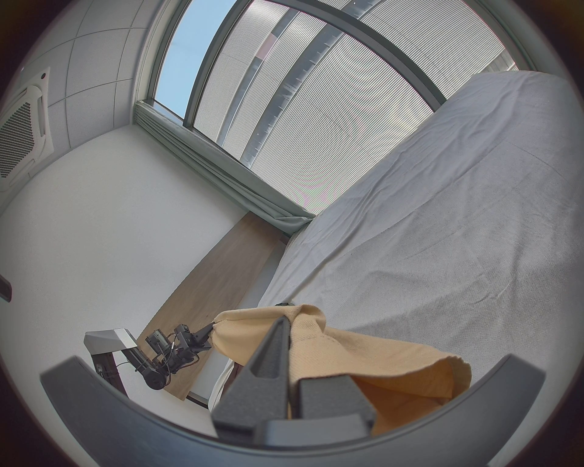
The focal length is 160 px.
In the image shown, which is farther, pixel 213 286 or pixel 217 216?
pixel 217 216

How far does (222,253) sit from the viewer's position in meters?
1.108

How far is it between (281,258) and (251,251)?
11.19 inches

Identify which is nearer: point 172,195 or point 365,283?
point 365,283

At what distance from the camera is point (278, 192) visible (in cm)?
127.7

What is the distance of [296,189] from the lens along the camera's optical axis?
1307 millimetres

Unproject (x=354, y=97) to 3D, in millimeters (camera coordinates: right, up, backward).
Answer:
(413, 896, -794)

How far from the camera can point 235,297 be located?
98.2 centimetres

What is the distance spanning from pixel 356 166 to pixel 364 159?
0.265 ft

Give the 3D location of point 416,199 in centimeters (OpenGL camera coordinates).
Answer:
(37.3, 10.0, -38.8)

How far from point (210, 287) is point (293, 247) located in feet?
2.184

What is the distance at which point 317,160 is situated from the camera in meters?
1.122

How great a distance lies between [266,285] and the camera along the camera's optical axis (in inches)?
46.14

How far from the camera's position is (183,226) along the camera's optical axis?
1.086 metres

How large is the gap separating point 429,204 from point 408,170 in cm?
28.0

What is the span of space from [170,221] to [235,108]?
1.052m

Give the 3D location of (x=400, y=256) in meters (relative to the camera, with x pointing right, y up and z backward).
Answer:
(0.262, -0.054, -0.332)

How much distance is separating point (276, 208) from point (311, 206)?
0.988 feet

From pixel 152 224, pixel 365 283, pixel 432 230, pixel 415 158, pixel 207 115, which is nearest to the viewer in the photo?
pixel 432 230

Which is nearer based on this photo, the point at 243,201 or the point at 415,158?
the point at 415,158

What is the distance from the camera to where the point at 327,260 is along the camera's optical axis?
24.58 inches

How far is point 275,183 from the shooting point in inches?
52.46

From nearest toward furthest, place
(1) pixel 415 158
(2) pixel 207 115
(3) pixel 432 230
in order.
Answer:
(3) pixel 432 230 < (1) pixel 415 158 < (2) pixel 207 115
